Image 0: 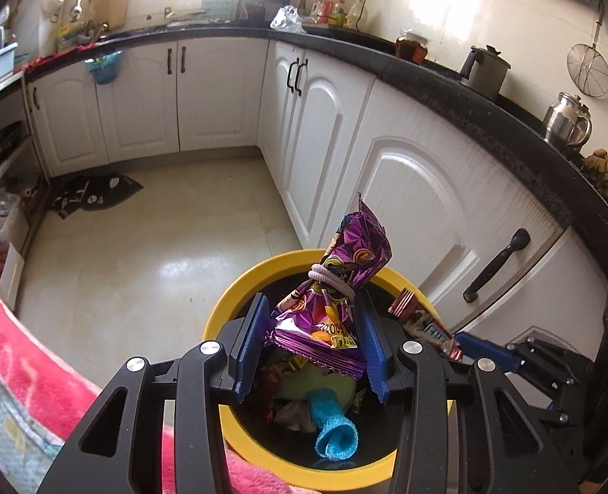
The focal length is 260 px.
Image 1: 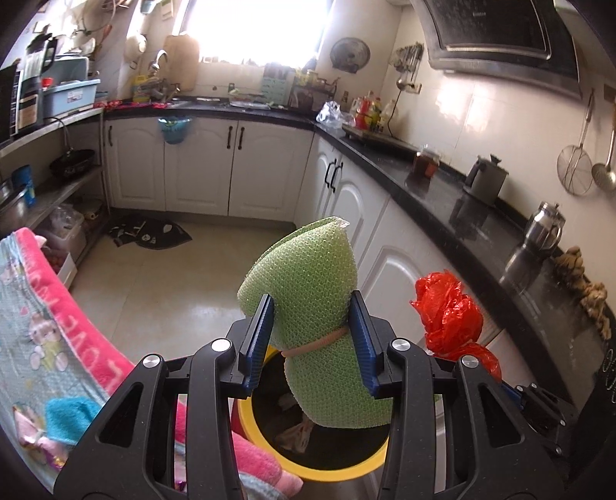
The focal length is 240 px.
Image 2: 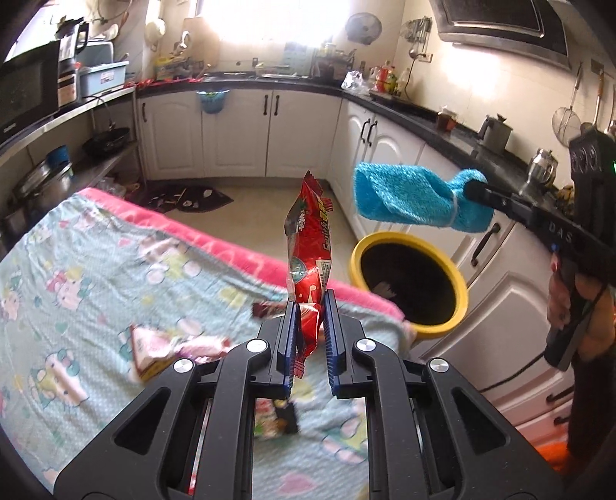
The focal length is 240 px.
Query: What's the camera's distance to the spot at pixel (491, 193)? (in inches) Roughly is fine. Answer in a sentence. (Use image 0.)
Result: The spot at pixel (491, 193) appears at a camera distance of 9 in.
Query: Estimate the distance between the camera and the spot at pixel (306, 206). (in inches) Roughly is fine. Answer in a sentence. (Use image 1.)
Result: Seen from the camera, the spot at pixel (306, 206) lies at a depth of 49 in.
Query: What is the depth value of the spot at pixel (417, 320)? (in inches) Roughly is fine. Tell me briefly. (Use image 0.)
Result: The spot at pixel (417, 320) sits 6 in from the camera.
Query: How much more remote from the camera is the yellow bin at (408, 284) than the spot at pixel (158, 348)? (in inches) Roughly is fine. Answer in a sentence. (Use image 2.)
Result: The camera's distance to the yellow bin at (408, 284) is greater than its distance to the spot at pixel (158, 348) by 15 in.
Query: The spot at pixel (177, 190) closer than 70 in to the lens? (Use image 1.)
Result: Yes
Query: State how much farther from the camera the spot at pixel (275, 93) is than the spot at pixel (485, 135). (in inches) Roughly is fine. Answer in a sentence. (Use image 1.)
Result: From the camera, the spot at pixel (275, 93) is more distant than the spot at pixel (485, 135) by 28 in.
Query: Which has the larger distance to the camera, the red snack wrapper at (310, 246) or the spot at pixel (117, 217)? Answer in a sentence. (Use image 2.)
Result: Comparing the spot at pixel (117, 217) and the red snack wrapper at (310, 246), the more distant object is the spot at pixel (117, 217).
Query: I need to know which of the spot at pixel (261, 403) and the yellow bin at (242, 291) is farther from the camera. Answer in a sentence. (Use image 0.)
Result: Of the spot at pixel (261, 403) and the yellow bin at (242, 291), the camera is farther from the spot at pixel (261, 403).
